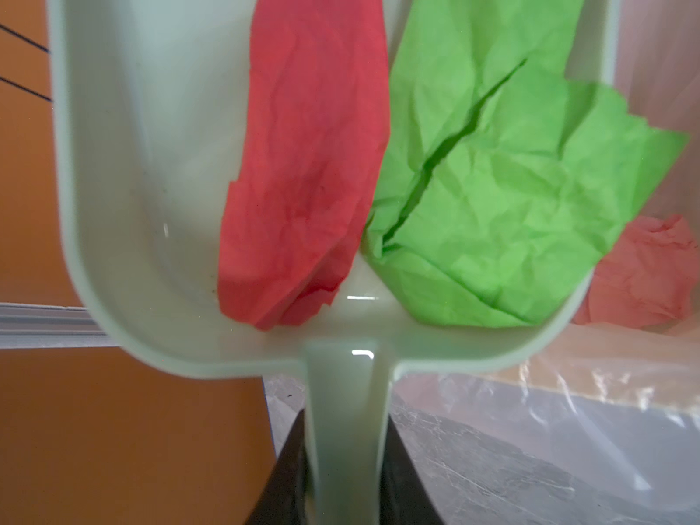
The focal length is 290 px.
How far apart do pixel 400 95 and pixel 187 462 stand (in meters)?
0.61

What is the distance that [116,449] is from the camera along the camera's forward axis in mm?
430

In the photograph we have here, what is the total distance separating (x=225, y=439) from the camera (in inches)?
21.34

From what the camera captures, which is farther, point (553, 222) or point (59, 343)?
point (59, 343)

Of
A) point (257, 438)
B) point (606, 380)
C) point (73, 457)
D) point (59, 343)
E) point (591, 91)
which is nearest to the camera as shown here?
point (591, 91)

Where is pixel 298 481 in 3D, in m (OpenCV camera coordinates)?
(-0.012, 0.048, 0.069)

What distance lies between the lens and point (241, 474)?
531mm

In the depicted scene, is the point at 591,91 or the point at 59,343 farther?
the point at 59,343

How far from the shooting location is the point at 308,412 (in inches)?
2.69

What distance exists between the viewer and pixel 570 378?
0.312 ft

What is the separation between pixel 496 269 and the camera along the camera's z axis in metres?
0.07

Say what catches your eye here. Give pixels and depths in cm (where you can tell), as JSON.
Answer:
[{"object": "pink wad", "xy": [647, 277], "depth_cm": 24.5}, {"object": "dustpan", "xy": [138, 182]}]

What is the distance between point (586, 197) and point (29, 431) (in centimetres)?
61.1

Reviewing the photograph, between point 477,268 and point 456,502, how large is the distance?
0.39 m

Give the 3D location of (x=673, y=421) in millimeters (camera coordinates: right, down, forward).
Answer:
(87, 40, 82)

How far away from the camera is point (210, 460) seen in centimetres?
50.9

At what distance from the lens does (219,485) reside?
0.50 metres
